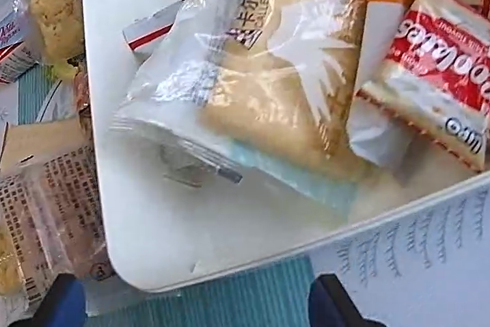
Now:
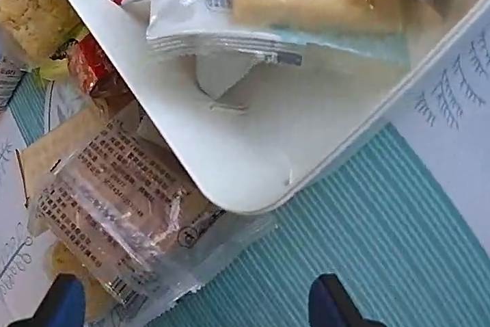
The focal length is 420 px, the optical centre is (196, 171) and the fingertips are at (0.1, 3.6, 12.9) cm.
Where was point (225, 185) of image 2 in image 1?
[131, 256]
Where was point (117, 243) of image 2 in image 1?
[42, 251]
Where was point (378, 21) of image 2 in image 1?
[334, 168]
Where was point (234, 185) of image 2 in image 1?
[139, 258]
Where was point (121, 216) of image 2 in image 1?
[55, 230]
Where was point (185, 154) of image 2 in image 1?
[110, 215]
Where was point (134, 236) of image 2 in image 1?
[58, 251]
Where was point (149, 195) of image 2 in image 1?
[84, 223]
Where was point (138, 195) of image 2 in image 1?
[76, 220]
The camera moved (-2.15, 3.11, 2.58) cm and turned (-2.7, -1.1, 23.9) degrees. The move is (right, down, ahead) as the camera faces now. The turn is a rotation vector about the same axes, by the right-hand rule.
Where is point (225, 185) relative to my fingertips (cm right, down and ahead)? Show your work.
Same point in image 1: (131, 256)
Lens distortion: small
With the camera's turn undone = (131, 256) rotated by (2.7, 1.1, -23.9) degrees = (175, 253)
Shift in y = 253 − 185 = 68 px
Pixels from centre = 253 − 171 = 82 px
Depth = (focal length × move down − pixels from centre × move ahead) / shift = (420 × 3.11 − 82 × 2.58) / 68 = (1306.2 − 211.56) / 68 = 1094.64 / 68 = 16.1 cm
Right of the camera = (x − centre x) × depth / focal length = (225 − 196) × 16.1 / 420 = 1.1 cm
Down from the camera = (y − centre y) × depth / focal length = (185 − 171) × 16.1 / 420 = 0.5 cm
Offset = (right, down, depth) − fingertips = (1.1, 0.5, 16.1) − (0.1, 3.6, 12.9) = (1.0, -3.1, 3.2) cm
Would the fingertips close on that exact spot? no
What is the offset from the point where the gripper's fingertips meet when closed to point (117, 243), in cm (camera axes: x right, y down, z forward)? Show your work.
Same point in image 1: (42, 251)
Lens distortion: too large to triangulate
Depth by eye ≈ 21.4 cm
Right of the camera ≈ -4.1 cm
Down from the camera ≈ 3.8 cm
Offset = (right, down, depth) − fingertips = (-4.1, 3.8, 21.4) − (0.1, 3.6, 12.9) = (-4.2, 0.2, 8.5) cm
Would the fingertips close on that exact spot? no
